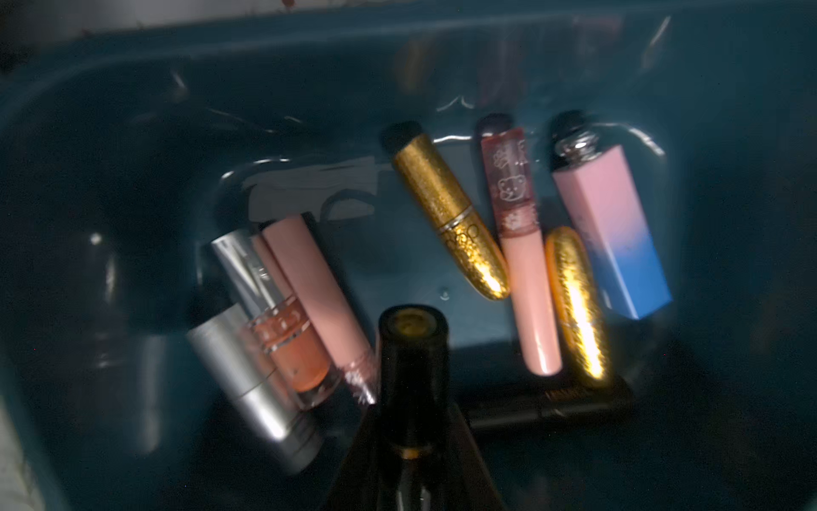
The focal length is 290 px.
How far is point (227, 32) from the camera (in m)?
0.064
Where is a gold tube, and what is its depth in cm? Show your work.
Location: (580, 314)
Opposite edges: (557, 227), (598, 387)
Apparent size = √((598 - 557)² + (387 - 227)²) = 165 px
Real size ≈ 7.4 cm
Depth = focal length × real size / apparent size = 290 × 7.4 / 165 = 13.0 cm
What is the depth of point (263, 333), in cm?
11.4
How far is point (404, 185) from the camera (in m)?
0.127
